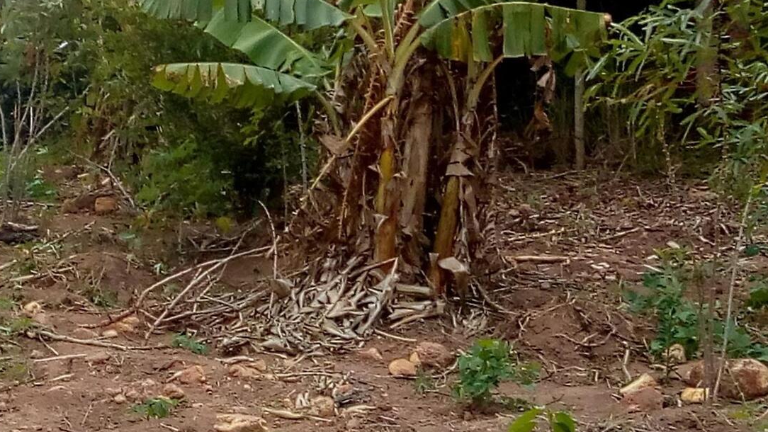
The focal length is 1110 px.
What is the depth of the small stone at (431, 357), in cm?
496.9
